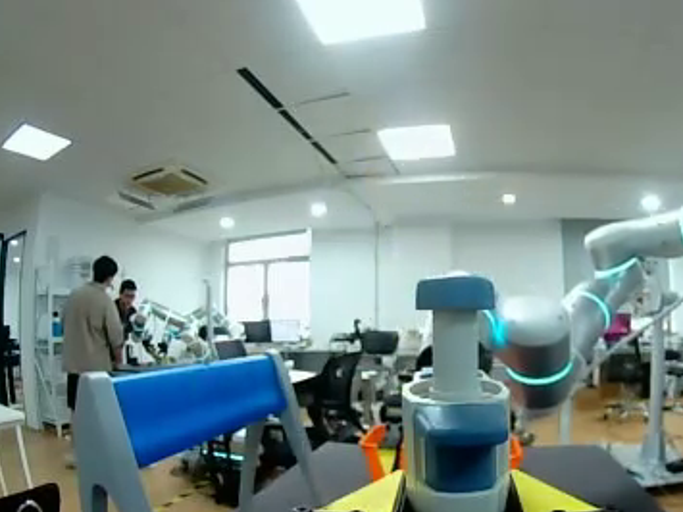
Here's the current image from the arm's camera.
The picture puts the spot at pixel (351,339) at a depth of 4.67 meters.
The camera's distance to the spot at pixel (501,120) comes out to 2.97 meters.
Between the spot at pixel (607,8) and the spot at pixel (501,120), the distance is 1.48 meters.
From the lens, the spot at pixel (226,368) is about 0.41 meters away.
The spot at pixel (331,170) has a depth from the camera of 4.22 meters.
Measured point to point, the spot at pixel (226,368) and the spot at pixel (303,124) are 3.03 meters apart.
Checking the spot at pixel (607,8) against the spot at pixel (303,124), the farther from the camera turns out to be the spot at pixel (303,124).
